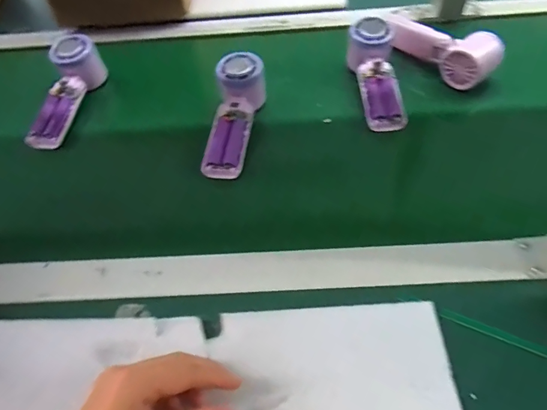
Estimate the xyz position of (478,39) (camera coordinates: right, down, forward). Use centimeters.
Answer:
(25.6, -20.7, 52.3)

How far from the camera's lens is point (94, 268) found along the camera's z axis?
40.3cm

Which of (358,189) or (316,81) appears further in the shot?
(316,81)

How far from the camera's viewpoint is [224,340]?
0.345 m

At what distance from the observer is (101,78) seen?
0.591 meters

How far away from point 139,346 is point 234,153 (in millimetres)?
227

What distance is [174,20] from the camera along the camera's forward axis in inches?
26.94

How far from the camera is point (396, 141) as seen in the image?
1.922ft

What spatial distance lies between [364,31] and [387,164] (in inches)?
7.07

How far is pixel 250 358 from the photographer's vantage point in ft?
1.076

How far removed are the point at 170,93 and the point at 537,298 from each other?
1.909 ft

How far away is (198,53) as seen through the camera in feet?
2.297

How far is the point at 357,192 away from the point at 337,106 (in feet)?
0.863

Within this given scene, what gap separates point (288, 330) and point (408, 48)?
0.409 m

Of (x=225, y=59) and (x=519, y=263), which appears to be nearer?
(x=519, y=263)

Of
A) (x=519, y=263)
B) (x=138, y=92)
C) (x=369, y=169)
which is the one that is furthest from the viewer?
(x=138, y=92)

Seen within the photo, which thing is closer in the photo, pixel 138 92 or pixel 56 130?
pixel 56 130

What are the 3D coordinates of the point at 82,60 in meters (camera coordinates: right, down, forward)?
(-0.254, -0.192, 0.559)

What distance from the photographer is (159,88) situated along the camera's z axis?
0.681 metres

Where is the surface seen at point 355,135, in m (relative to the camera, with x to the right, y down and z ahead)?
(0.114, -0.098, 0.587)

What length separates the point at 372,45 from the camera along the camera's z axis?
1.761ft

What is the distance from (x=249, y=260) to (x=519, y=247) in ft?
0.819

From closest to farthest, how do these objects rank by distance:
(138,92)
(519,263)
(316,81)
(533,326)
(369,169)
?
(533,326), (519,263), (369,169), (138,92), (316,81)
